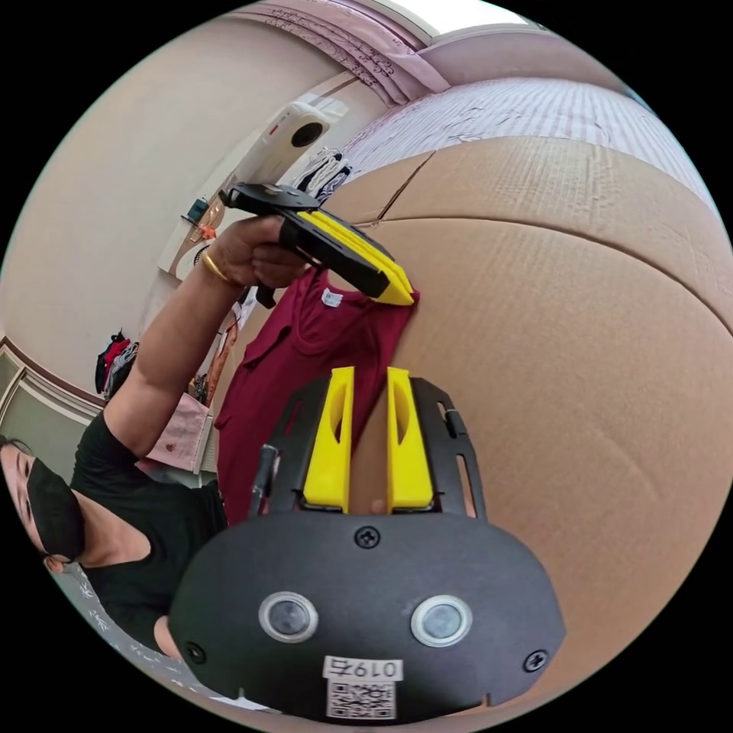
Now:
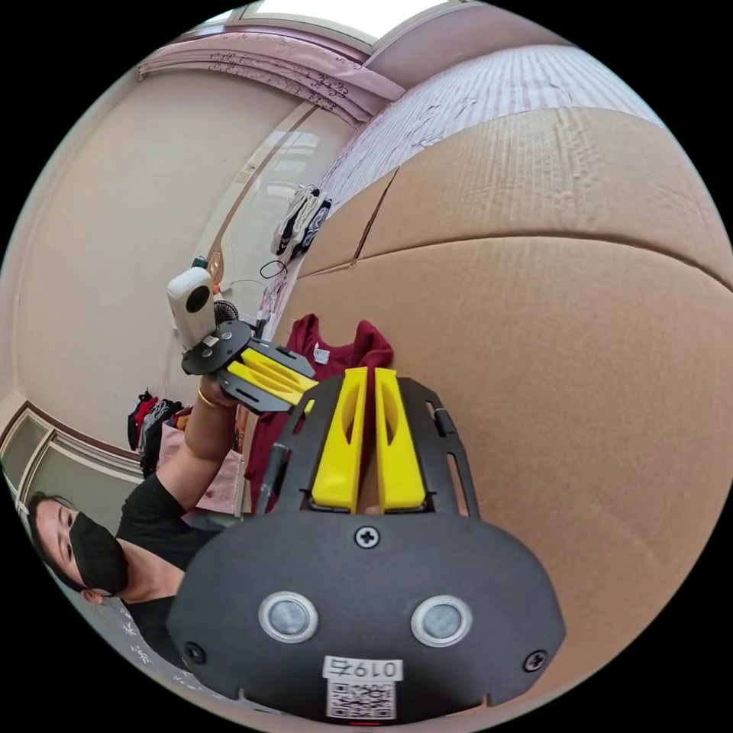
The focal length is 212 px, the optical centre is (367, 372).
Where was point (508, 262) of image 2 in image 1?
[531, 243]
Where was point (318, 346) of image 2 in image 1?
[329, 290]
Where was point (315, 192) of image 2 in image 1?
[338, 157]
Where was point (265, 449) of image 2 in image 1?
[244, 400]
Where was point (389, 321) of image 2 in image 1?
[414, 272]
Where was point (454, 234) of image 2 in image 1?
[486, 214]
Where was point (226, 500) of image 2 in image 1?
[186, 456]
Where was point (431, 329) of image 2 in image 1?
[458, 281]
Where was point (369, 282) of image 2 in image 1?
[394, 240]
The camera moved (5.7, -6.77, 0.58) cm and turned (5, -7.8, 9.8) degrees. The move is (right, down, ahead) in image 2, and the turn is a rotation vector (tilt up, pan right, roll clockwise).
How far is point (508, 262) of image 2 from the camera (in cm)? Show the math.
Same point in image 1: (531, 243)
Lens distortion: too large to triangulate
Depth ≈ 16.9 cm
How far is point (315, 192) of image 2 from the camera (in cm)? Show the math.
Same point in image 1: (338, 157)
Lens distortion: too large to triangulate
Depth ≈ 97.2 cm
